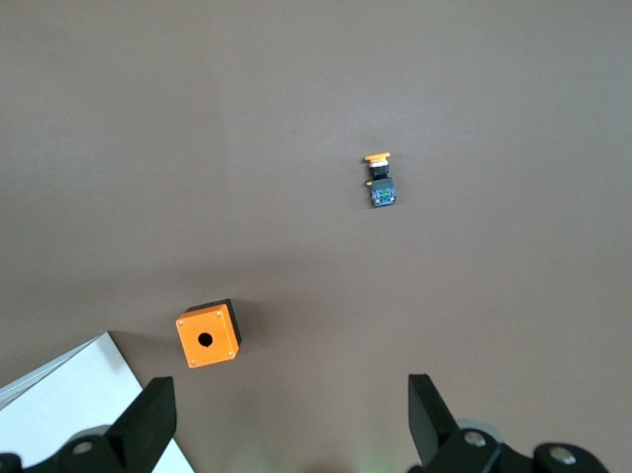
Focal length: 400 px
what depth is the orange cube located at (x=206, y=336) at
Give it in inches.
23.5
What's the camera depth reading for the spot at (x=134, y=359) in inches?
25.8
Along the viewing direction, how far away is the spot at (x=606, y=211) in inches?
24.3
